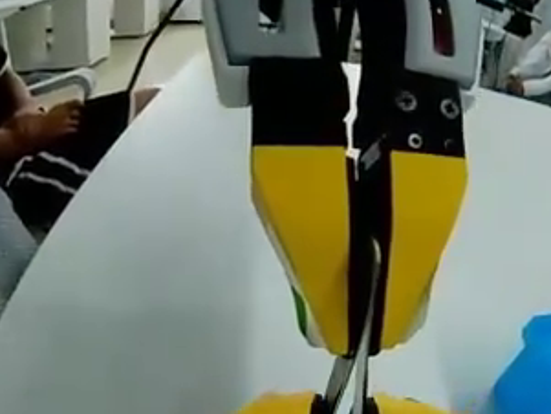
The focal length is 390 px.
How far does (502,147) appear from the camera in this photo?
1.357ft

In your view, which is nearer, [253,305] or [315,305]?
[315,305]

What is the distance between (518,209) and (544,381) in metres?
0.23

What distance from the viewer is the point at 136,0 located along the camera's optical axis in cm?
340.5

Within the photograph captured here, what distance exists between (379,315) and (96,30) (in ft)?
11.55

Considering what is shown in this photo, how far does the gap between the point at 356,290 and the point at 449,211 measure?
0.03 meters

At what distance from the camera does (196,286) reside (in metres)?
0.22

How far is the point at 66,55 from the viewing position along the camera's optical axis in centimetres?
282.2

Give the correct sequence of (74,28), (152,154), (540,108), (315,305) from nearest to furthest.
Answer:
(315,305) < (152,154) < (540,108) < (74,28)

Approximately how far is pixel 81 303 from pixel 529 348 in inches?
9.31

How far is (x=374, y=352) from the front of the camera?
8.5 cm

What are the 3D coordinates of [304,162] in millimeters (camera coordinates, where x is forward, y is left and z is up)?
(83, -6, 10)

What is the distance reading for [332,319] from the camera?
0.270 feet

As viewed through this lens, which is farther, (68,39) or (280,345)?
(68,39)

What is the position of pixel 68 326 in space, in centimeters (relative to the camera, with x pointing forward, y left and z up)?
(18.8, 11.9, -6.4)

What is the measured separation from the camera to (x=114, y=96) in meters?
0.94

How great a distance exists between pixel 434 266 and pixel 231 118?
35.1cm

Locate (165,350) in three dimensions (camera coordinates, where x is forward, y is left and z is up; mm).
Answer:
(184, 59, -72)

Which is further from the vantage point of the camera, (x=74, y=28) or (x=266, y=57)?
(x=74, y=28)

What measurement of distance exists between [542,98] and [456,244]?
194.0 centimetres

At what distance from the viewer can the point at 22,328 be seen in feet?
0.60

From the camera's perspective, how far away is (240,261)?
0.785 feet

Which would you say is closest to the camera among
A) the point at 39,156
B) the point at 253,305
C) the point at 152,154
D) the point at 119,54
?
the point at 253,305
